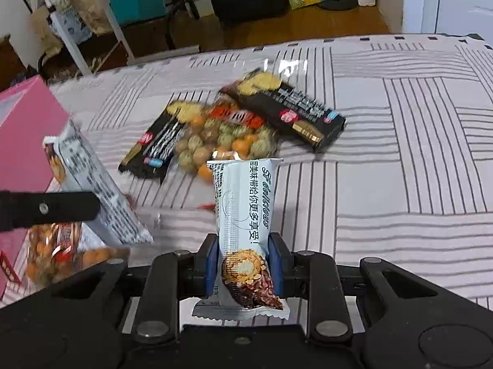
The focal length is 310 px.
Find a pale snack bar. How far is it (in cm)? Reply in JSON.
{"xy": [244, 290], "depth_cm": 12.0}
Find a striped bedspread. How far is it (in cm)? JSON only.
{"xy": [443, 178], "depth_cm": 22.7}
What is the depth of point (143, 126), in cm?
37.6
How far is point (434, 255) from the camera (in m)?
0.191
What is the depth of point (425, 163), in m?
0.240
